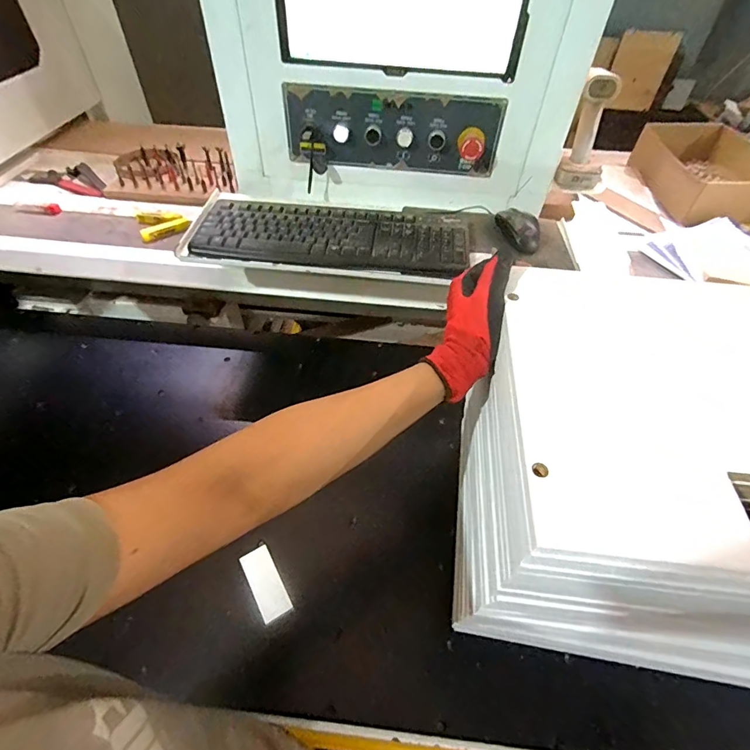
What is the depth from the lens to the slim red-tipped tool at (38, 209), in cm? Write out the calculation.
Edges: (15, 209), (61, 209)
True size across the view ≈ 9.9 cm
Size in pixels = 61 - 15 = 46 px
Focal length ≈ 430 px
Distance from the camera = focal length × true size / size in pixels = 430 × 9.9 / 46 = 92.5 cm
